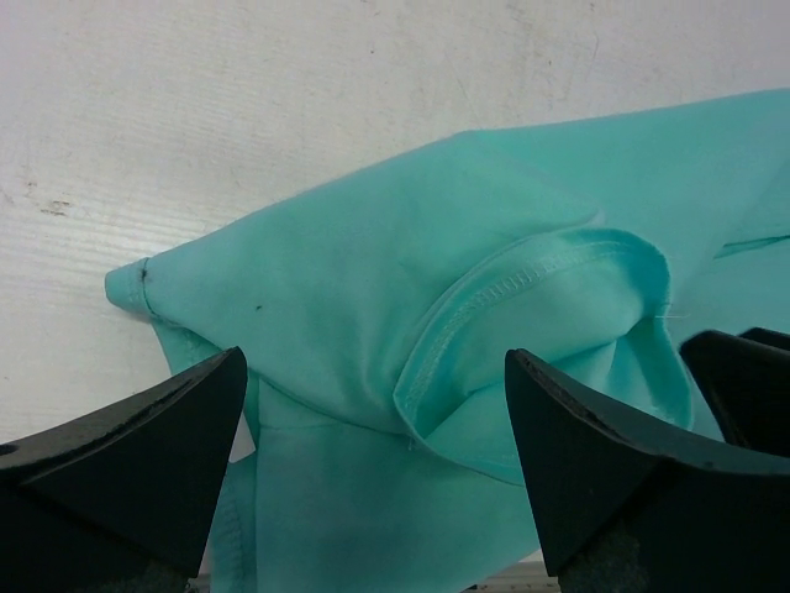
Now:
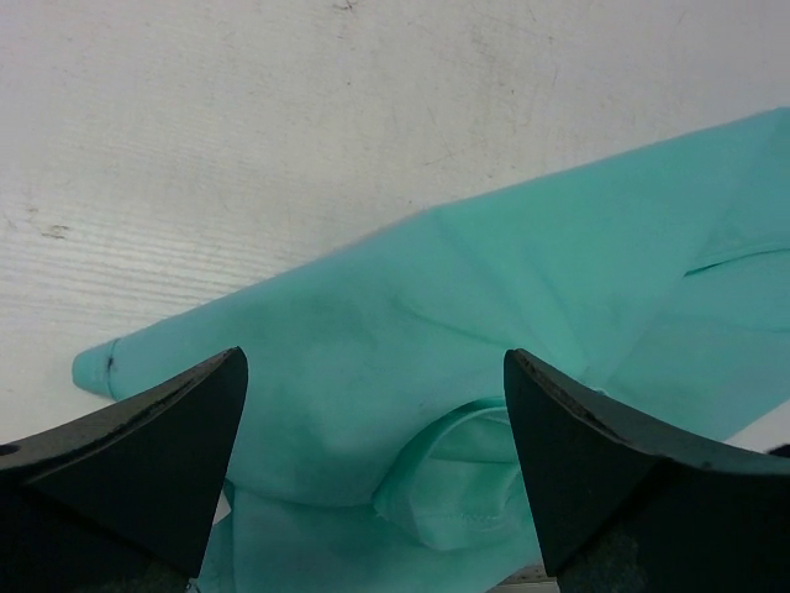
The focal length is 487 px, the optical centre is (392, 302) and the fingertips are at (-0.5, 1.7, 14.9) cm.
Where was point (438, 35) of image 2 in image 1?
[471, 1]
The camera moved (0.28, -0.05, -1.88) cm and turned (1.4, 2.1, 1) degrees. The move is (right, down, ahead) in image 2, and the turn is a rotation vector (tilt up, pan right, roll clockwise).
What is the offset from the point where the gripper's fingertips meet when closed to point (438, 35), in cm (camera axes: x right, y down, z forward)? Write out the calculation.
Match in image 1: (471, 1)
Lens distortion: small, but the shift is too small to rely on once the turn is undone
Depth: about 28.5 cm
Right of the camera: about 2.7 cm
Down from the camera: about -15.8 cm
Offset = (right, down, depth) - fingertips = (2.7, -15.8, 28.5) - (-0.5, 1.7, 14.9) = (3.2, -17.5, 13.6) cm
If I closed now, would that point be between the fingertips? no
